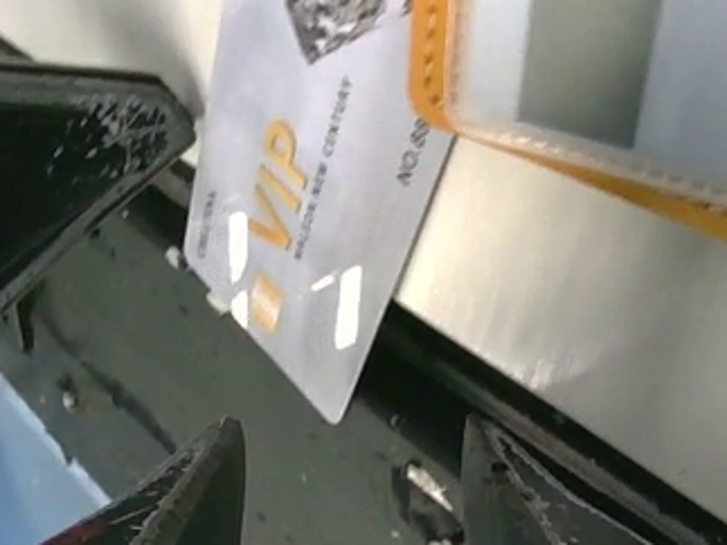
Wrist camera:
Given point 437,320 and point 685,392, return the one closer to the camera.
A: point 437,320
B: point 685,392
B
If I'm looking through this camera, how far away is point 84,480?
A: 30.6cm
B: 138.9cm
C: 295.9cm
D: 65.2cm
A
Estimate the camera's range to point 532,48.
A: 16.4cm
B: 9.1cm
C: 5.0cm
B
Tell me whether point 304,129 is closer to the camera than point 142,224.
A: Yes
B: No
A
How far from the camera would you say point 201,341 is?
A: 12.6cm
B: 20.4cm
B
